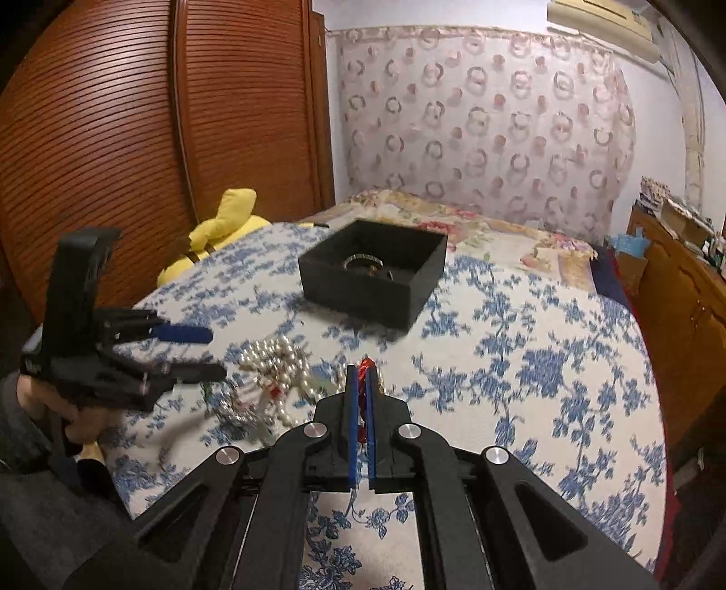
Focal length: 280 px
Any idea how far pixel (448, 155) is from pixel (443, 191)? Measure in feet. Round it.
1 foot
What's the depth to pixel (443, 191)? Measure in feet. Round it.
6 feet
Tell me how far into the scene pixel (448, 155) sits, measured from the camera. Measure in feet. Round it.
6 feet
